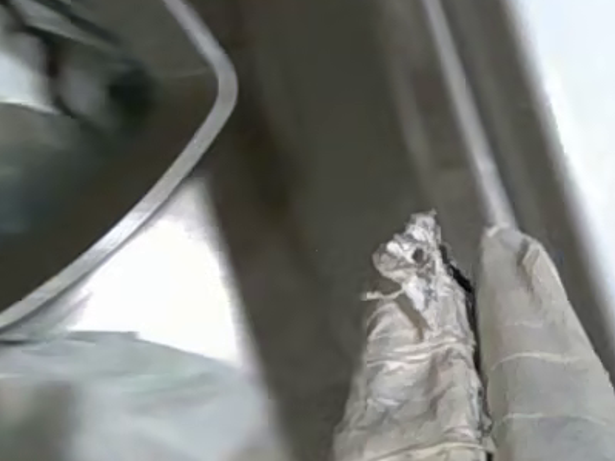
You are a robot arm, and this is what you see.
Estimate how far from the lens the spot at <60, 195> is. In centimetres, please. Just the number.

45.1

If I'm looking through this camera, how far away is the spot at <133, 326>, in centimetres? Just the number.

73.2

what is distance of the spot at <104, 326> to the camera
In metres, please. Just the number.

0.725

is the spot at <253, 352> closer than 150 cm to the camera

yep

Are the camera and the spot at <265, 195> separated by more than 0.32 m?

yep

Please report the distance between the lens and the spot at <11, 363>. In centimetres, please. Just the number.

69.7

